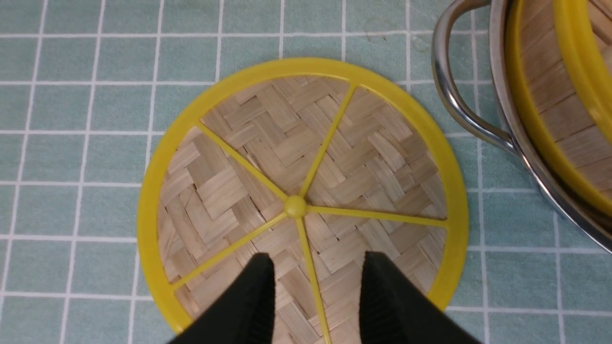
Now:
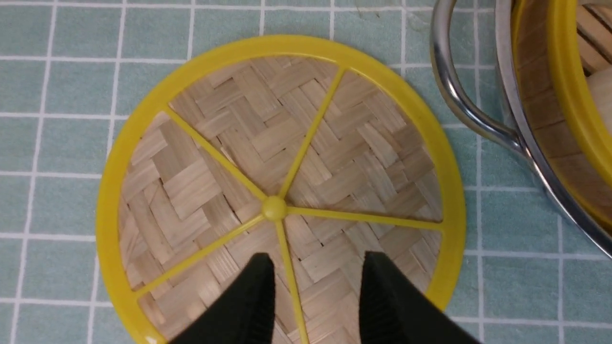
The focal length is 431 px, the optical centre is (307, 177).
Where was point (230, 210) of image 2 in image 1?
[256, 210]
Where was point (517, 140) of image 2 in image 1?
[510, 141]
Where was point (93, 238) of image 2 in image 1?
[134, 239]
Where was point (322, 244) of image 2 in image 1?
[338, 239]
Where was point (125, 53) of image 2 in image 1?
[160, 77]
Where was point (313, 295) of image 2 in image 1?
[331, 285]
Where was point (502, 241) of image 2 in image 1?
[503, 237]
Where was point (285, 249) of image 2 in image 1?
[305, 243]
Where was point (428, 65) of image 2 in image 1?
[431, 81]
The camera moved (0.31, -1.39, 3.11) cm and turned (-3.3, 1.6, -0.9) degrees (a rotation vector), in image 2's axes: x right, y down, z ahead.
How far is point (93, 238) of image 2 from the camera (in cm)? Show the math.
Match in image 1: (134, 239)
Lens distortion: small
With the camera's turn undone = (134, 239) rotated by (3.3, -1.6, 0.9) degrees = (120, 212)
Disparity in x = 120 − 93 = 27 px
Pixels from centre = 120 − 307 = -187 px
Depth = (focal length × move right − pixels from centre × move ahead) ÷ disparity = (431 × 0.31 − (-187) × 3.11) ÷ 27 = (133.61 − (-581.57)) ÷ 27 = 715.18 ÷ 27 = 26.5 cm
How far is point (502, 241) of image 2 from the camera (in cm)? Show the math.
Match in image 1: (503, 237)
Lens distortion: small
With the camera's turn undone = (503, 237) rotated by (3.3, -1.6, 0.9) degrees = (487, 214)
Disparity in y = 214 − 241 = -27 px
Pixels from centre = 214 − 177 = 37 px
Depth = (focal length × move down − pixels from centre × move ahead) ÷ disparity = (431 × (-1.39) − 37 × 3.11) ÷ (-27) = (-599.09 − 115.07) ÷ (-27) = -714.16 ÷ (-27) = 26.5 cm
